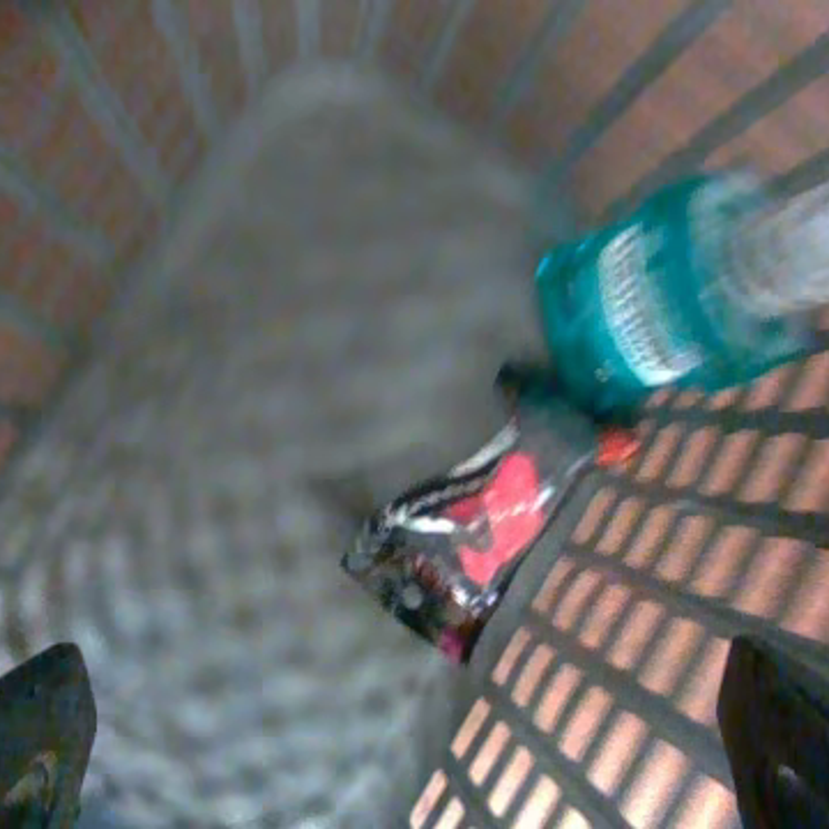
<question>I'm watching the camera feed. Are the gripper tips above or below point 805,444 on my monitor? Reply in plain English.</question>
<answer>In the 2D image, the gripper tips are below point 805,444.</answer>
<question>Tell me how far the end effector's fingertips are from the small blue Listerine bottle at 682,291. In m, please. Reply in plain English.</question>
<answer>It measures 0.18 m.</answer>
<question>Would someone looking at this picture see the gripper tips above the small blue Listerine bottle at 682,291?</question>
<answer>No.</answer>
